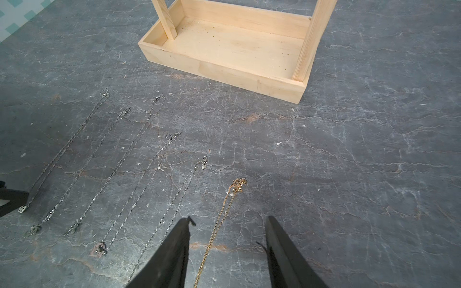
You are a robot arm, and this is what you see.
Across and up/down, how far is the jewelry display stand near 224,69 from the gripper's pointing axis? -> left: 0.006 m and up: 0.065 m
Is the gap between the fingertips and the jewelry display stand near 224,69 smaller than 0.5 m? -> yes
